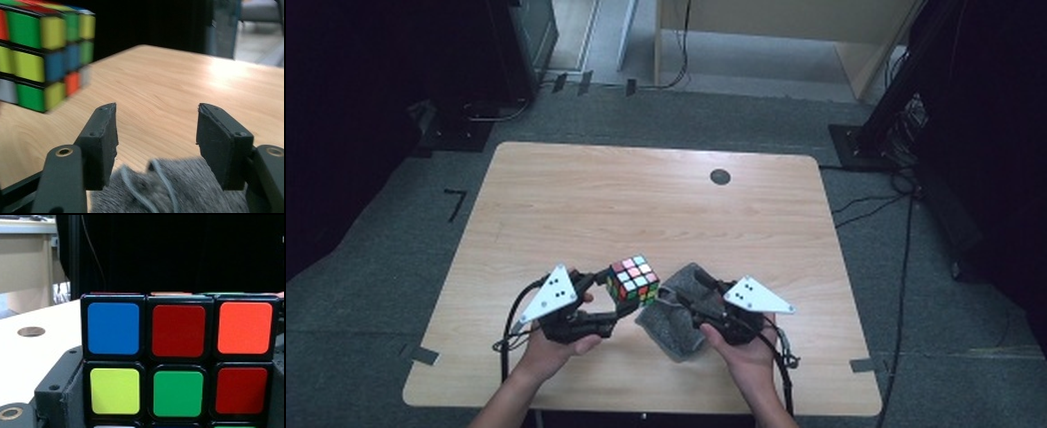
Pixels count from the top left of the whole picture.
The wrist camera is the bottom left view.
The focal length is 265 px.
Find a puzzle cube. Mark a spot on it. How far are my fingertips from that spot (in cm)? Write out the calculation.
Where the fingertips would meet: at (167, 373), depth: about 11.2 cm
Puzzle cube: at (178, 387), depth: about 8.9 cm
Forward = object depth - fingertip depth = 8.9 - 11.2 = -2.3 cm
Right of the fingertips: about 0.1 cm
Down from the fingertips: about 0.3 cm
Total distance = sqrt(forward^2 + right^2 + down^2) = sqrt((-2.3)^2 + 0.1^2 + 0.3^2) = 2.3 cm
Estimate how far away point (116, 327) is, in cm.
8.6
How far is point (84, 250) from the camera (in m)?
1.42
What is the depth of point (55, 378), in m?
0.08
